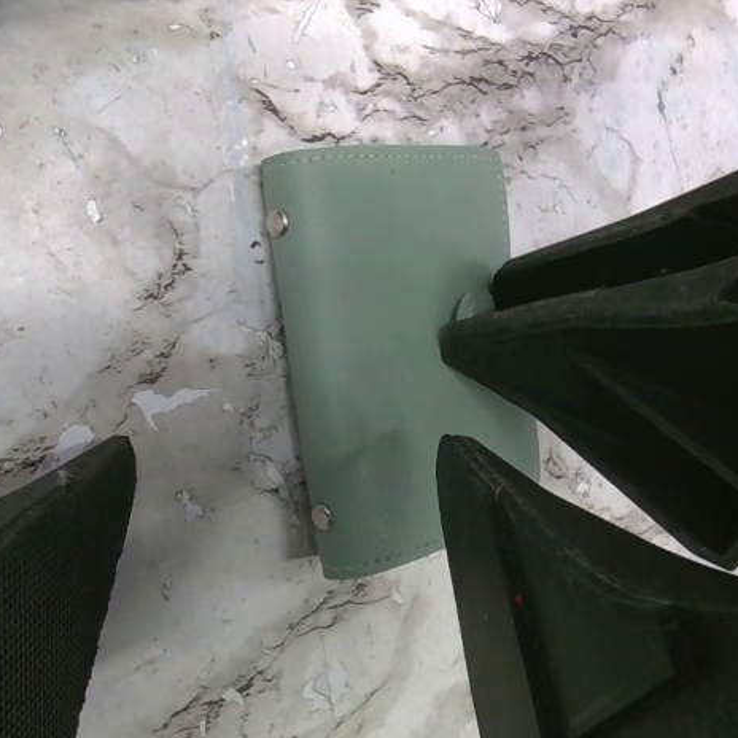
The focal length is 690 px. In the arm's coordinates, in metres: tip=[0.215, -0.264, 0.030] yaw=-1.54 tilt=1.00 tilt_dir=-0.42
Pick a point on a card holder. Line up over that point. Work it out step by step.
Card holder: pixel (371, 344)
Where the gripper would land: (234, 439)
Gap right in the picture ≈ 0.030 m
Gap up in the picture ≈ 0.023 m
Picture right, in the arm's axes = (cos(yaw), sin(yaw)) = (cos(-1.54), sin(-1.54)) = (0.031, -1.000)
Picture up, in the arm's axes = (-sin(yaw), cos(yaw)) = (1.000, 0.031)
Move = gap right · picture right + gap up · picture up = 0.030 · (0.031, -1.000) + 0.023 · (1.000, 0.031) = (0.024, -0.029) m
Goal = tip + move = (0.215, -0.264) + (0.024, -0.029) = (0.239, -0.293) m
Distance to move = √(0.024² + (-0.029)²) = 0.038 m
Already lined up (within 0.02 m)? 0.038 ≥ 0.02, so no
